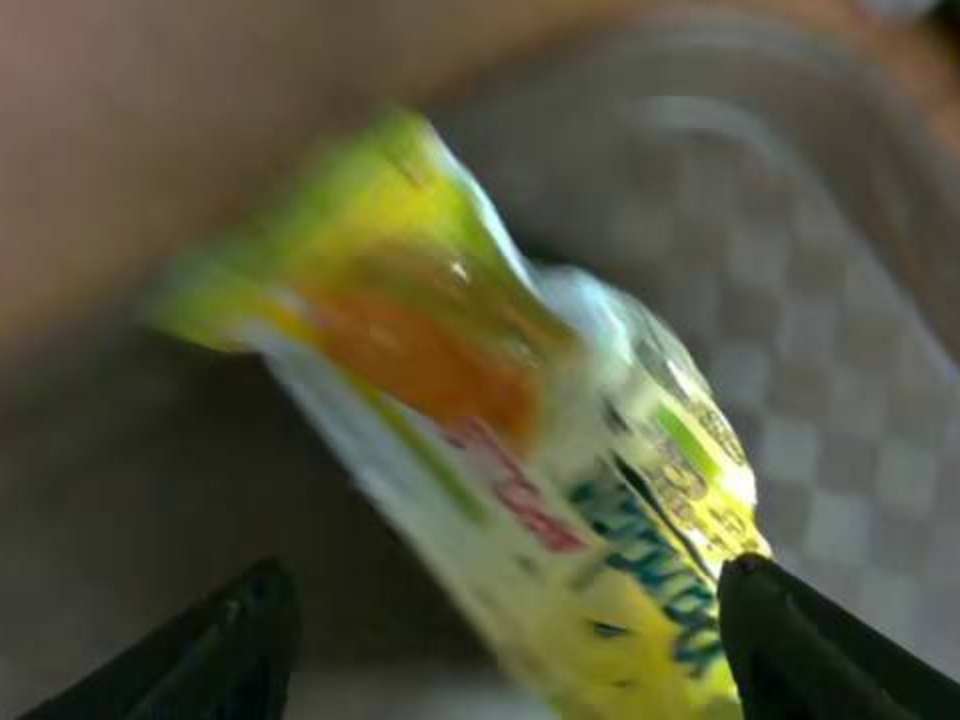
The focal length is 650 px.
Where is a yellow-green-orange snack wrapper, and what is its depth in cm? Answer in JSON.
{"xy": [501, 391], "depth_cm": 10.1}
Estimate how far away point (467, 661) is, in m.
0.116
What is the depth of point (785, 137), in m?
0.132
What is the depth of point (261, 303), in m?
0.102
